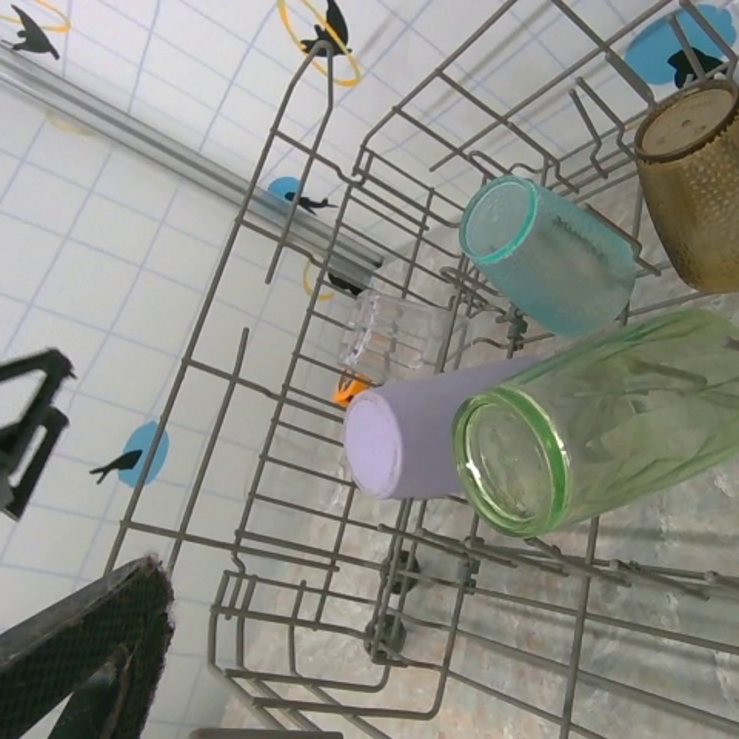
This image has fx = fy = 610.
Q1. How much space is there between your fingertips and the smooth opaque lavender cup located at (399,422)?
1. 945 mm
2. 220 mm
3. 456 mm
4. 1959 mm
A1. 2

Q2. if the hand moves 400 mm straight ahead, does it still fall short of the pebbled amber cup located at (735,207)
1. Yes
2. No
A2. 2

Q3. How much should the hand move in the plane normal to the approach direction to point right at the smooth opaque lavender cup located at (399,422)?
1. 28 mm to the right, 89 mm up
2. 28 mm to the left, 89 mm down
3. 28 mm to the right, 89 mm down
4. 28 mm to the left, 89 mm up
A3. 2

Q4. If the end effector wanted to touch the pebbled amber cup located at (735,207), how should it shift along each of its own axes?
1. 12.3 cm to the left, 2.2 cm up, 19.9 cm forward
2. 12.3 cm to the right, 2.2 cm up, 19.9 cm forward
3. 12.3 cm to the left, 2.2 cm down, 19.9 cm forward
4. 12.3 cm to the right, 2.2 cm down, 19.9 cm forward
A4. 2

